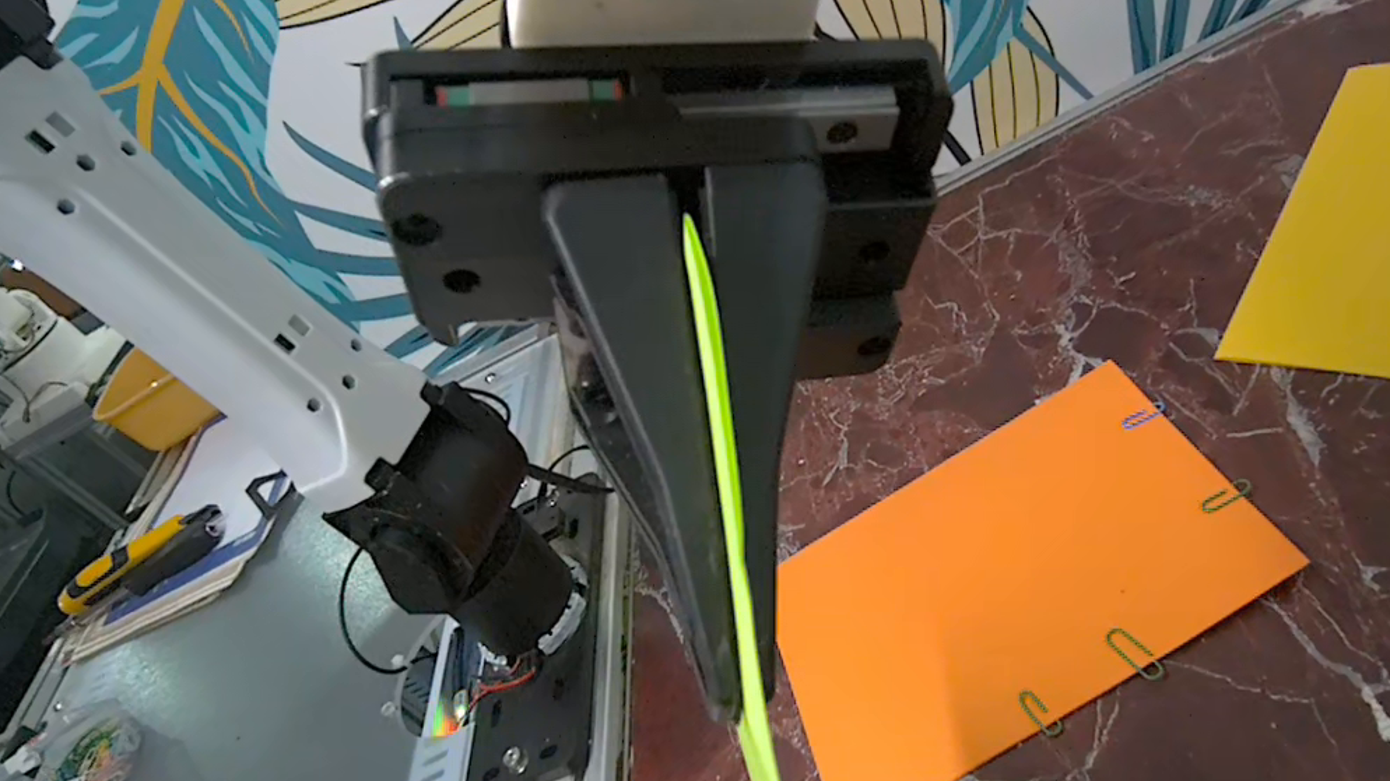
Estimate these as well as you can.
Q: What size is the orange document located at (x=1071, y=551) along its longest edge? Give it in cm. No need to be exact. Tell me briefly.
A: It measures roughly 21 cm.
